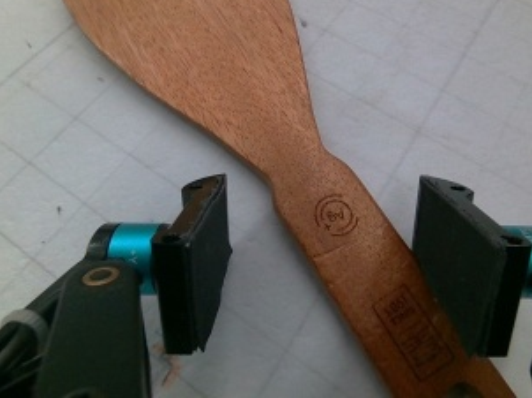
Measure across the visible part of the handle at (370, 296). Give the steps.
Actual size ≈ 2.1 cm
Opposite edges: (344, 315), (416, 264)
Size in pixels = √((416 - 344)² + (315 - 264)²) = 88 px
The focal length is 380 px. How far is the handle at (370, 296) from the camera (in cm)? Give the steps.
Distance = focal length × actual size / size in pixels = 380 × 2.1 / 88 = 9.1 cm
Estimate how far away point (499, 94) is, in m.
0.13
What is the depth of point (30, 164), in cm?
11.7
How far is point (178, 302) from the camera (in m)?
0.07
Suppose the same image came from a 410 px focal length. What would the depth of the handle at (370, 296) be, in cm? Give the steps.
Distance = focal length × actual size / size in pixels = 410 × 2.1 / 88 = 9.8 cm
